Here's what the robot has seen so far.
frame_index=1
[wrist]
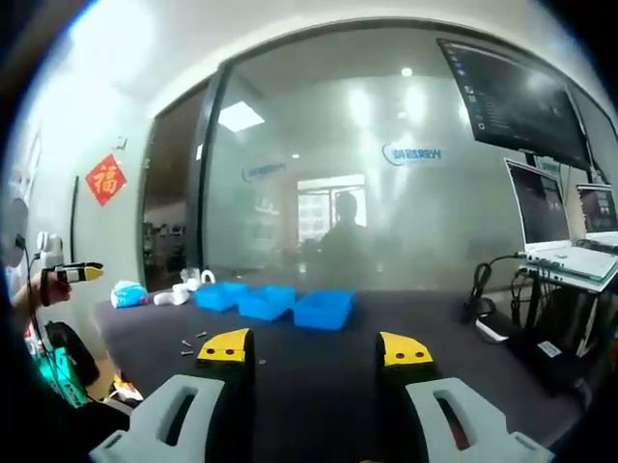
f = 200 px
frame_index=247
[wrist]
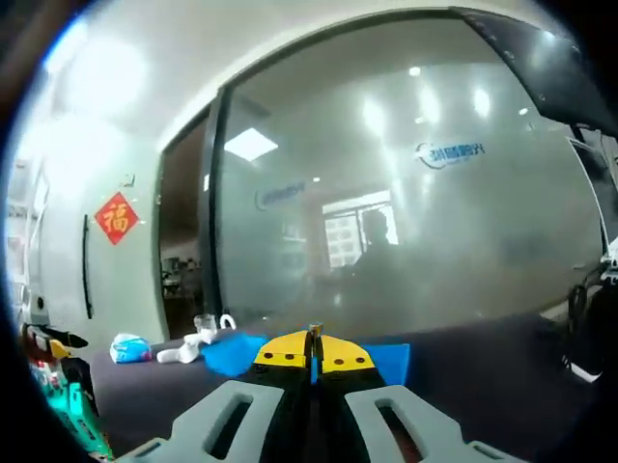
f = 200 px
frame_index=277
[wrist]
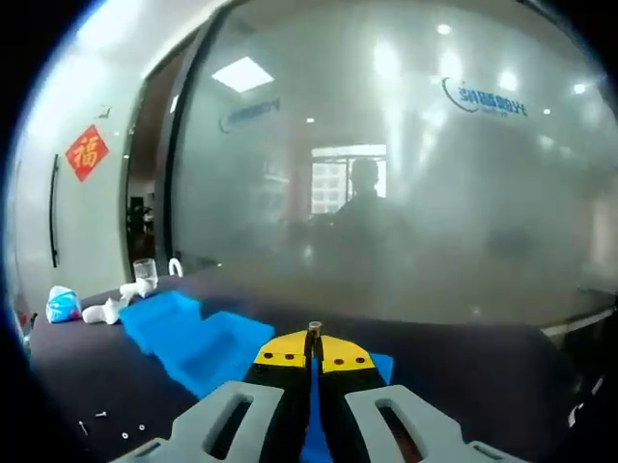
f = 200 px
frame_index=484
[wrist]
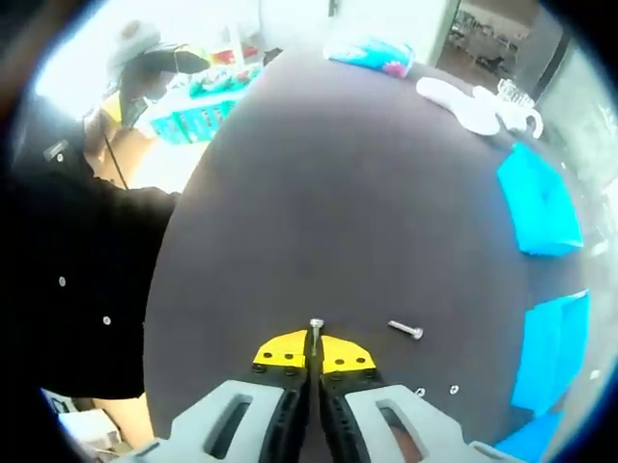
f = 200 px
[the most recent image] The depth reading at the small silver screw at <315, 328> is 12cm.
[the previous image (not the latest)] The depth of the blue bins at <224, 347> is 30cm.
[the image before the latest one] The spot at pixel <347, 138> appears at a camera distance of 41cm.
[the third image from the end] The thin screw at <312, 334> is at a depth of 11cm.
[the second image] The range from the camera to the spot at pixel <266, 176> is 81cm.
